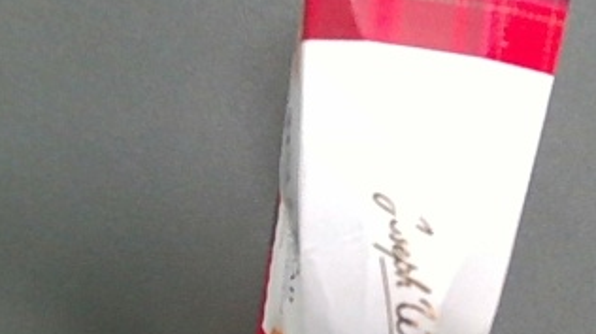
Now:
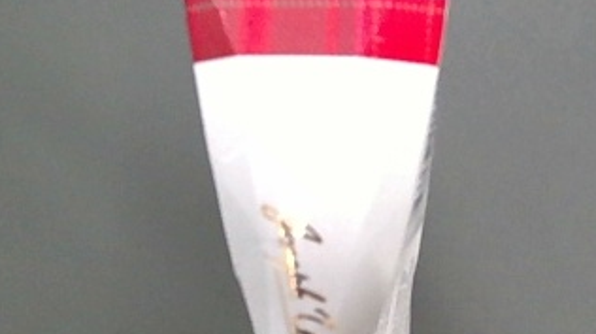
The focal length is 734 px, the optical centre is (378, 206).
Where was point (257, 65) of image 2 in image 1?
moved
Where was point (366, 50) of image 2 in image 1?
moved
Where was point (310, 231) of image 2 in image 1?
moved
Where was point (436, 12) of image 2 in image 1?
moved
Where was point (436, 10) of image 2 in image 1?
moved
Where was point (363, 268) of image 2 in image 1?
moved
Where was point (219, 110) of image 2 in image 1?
moved
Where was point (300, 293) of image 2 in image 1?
moved
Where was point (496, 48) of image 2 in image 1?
out of view
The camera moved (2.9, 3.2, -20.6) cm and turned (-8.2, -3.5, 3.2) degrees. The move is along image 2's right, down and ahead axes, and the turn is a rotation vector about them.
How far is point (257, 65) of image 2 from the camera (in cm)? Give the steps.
Same point in image 1: it moved, so can't triangulate
Depth by eye ≈ 12.4 cm
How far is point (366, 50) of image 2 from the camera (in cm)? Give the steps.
Same point in image 1: it moved, so can't triangulate
Depth by eye ≈ 12.4 cm
